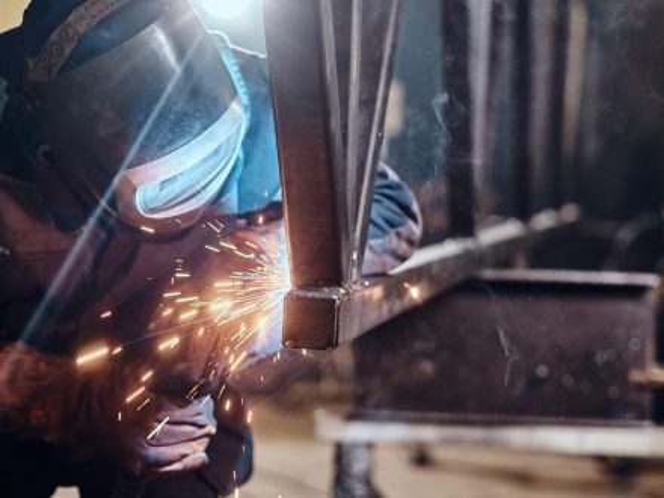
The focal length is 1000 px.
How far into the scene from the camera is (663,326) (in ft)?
16.2

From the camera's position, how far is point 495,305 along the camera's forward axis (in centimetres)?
236

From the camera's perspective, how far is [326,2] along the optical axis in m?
0.99

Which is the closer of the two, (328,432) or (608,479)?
(328,432)

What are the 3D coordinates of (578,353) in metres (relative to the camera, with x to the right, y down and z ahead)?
(0.59, 0.25, 2.43)

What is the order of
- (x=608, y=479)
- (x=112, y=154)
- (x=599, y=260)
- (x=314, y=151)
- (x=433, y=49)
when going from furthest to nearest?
(x=599, y=260)
(x=608, y=479)
(x=433, y=49)
(x=112, y=154)
(x=314, y=151)

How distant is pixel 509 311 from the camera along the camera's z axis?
2344mm

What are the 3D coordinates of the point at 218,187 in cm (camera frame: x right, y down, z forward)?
(-17, -9, 152)

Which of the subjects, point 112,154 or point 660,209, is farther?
point 660,209

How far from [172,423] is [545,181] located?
297 cm

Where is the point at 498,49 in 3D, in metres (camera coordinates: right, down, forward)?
(0.43, -0.52, 2.64)

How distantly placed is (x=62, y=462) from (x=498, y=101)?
1.73 m

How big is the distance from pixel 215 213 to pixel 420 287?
355 mm

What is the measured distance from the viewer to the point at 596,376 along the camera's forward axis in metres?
2.43

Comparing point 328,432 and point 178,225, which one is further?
point 328,432

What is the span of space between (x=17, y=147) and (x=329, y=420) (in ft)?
4.01

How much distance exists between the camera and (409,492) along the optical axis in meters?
4.26

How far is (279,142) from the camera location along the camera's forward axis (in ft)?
3.44

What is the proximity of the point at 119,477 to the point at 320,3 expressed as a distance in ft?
3.02

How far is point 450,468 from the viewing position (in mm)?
4661

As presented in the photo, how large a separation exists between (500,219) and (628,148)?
184 inches

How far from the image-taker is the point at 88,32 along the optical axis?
55.5 inches

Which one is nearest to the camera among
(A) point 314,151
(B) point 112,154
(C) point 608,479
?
(A) point 314,151
